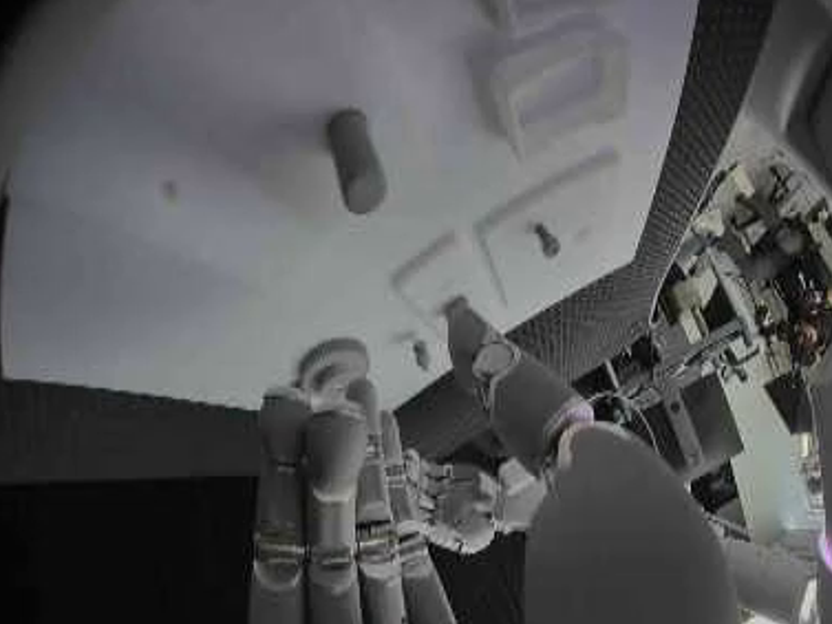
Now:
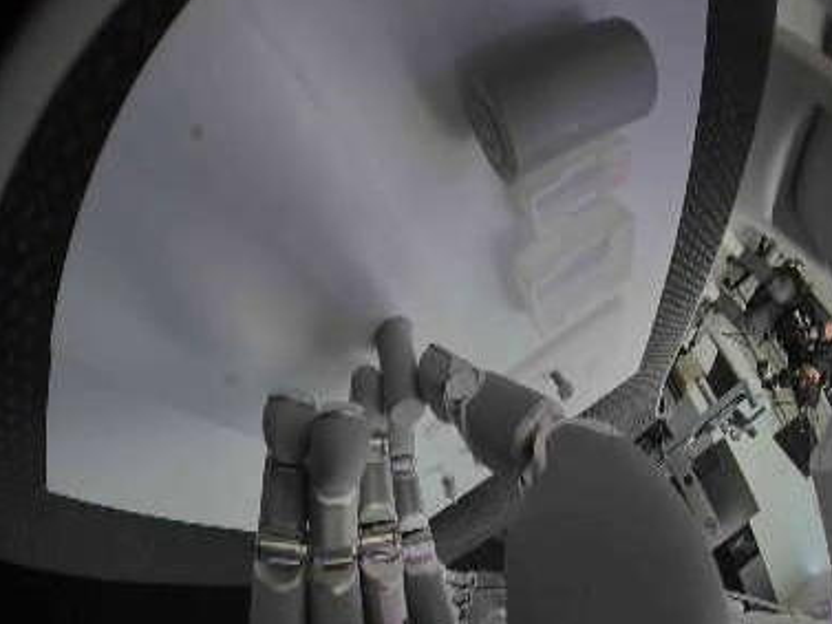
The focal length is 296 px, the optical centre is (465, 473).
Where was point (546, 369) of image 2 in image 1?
[529, 219]
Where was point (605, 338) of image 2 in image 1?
[597, 201]
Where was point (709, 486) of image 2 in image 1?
[696, 417]
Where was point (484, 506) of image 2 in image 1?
[463, 395]
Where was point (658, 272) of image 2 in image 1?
[658, 138]
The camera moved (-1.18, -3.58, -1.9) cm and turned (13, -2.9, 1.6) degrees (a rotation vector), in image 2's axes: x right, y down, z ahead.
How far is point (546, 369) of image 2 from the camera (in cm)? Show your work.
In image 1: (529, 219)
Lens distortion: too large to triangulate
Estimated depth ~ 22.1 cm
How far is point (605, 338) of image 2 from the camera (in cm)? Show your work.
In image 1: (597, 201)
Lens distortion: too large to triangulate
Estimated depth ~ 22.6 cm
